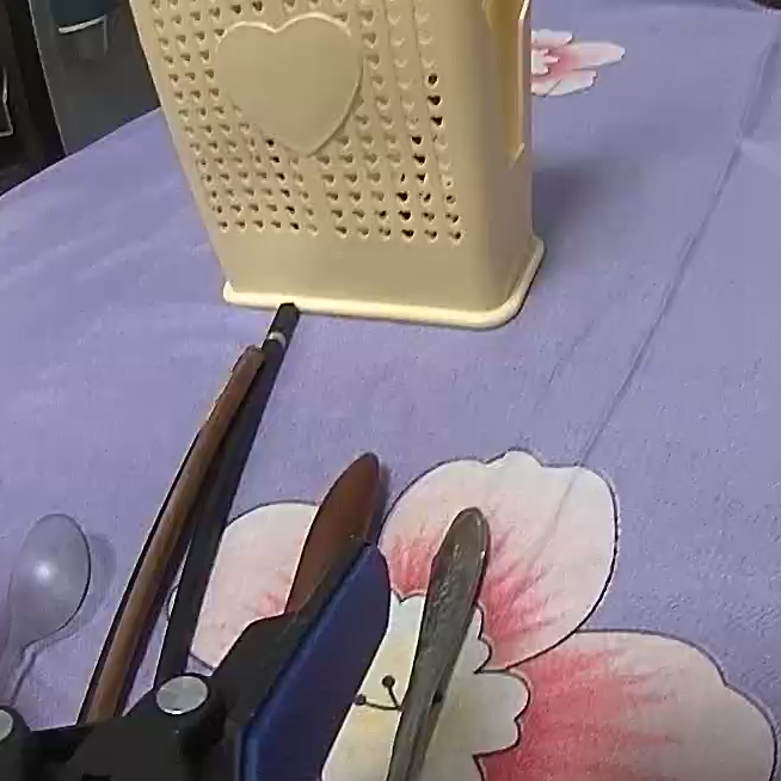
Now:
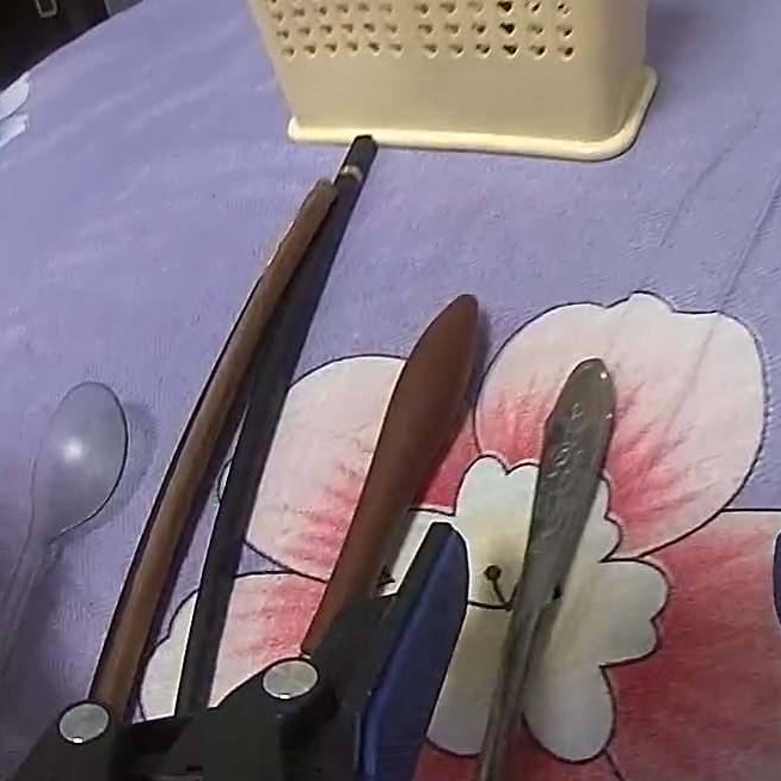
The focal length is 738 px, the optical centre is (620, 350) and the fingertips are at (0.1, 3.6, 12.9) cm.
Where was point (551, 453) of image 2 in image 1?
[435, 585]
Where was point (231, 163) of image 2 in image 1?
[173, 320]
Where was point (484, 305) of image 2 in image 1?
[384, 461]
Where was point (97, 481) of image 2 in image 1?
[64, 600]
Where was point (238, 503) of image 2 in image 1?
[183, 621]
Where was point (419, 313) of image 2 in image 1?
[331, 467]
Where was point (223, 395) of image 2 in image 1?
[171, 530]
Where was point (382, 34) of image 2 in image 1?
[301, 215]
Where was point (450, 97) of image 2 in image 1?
[360, 271]
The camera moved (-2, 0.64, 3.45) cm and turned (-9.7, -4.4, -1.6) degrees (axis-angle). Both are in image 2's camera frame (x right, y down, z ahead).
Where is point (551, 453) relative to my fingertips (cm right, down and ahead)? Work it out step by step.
In image 1: (435, 585)
Lens distortion: too large to triangulate
Depth ≈ 15.8 cm
Right of the camera = (x - centre x) × depth / focal length = (551 - 620) × 15.8 / 738 = -1.5 cm
Down from the camera = (y - centre y) × depth / focal length = (453 - 350) × 15.8 / 738 = 2.2 cm
From the fingertips = (right, down, depth) - fingertips = (-1.5, 2.2, 15.8) - (0.1, 3.6, 12.9) = (-1.6, -1.4, 2.9) cm
Between the fingers? no
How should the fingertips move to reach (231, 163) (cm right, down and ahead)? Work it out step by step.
In image 1: (173, 320)
Lens distortion: too large to triangulate
Depth ≈ 24.4 cm
Right of the camera ≈ -14.7 cm
Down from the camera ≈ -7.1 cm
From the fingertips = (right, down, depth) - fingertips = (-14.7, -7.1, 24.4) - (0.1, 3.6, 12.9) = (-14.8, -10.7, 11.5) cm
Between the fingers? no
